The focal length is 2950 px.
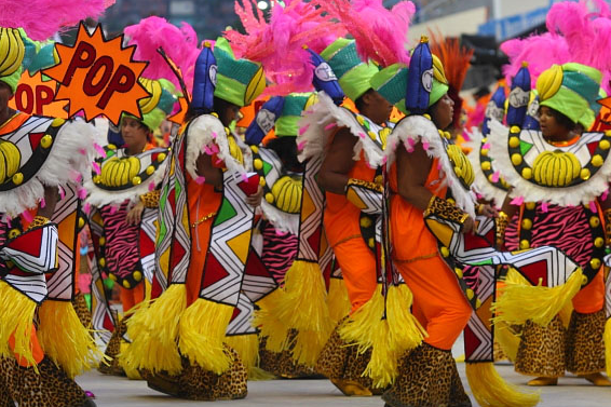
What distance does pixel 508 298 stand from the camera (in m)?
15.5

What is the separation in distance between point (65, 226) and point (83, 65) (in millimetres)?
1338

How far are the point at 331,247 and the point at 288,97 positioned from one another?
87.4 inches

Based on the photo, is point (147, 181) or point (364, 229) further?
point (147, 181)

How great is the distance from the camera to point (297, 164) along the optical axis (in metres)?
20.4

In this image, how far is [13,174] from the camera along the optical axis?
13.4 meters

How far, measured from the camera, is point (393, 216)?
14885mm

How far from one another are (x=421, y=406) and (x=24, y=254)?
2.43m

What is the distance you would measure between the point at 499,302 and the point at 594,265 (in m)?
3.09

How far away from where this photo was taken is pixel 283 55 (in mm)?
18183

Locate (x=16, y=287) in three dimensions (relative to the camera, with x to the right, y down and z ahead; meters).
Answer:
(-1.29, 0.38, 13.13)

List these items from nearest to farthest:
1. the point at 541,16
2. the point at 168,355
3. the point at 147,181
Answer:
the point at 168,355 < the point at 147,181 < the point at 541,16

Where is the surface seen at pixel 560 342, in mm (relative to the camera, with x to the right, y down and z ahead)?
(1596, 871, 18431)

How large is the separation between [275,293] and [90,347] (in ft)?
15.9

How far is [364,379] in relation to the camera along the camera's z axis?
17.2m

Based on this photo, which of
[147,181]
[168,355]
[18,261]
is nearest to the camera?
[18,261]

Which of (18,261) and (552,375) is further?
(552,375)

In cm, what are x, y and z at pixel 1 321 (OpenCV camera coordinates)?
(-133, 52, 1291)

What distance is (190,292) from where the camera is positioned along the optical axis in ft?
54.3

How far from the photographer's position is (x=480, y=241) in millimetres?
14918

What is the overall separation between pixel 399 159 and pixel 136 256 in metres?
6.11

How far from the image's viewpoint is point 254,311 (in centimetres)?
1857
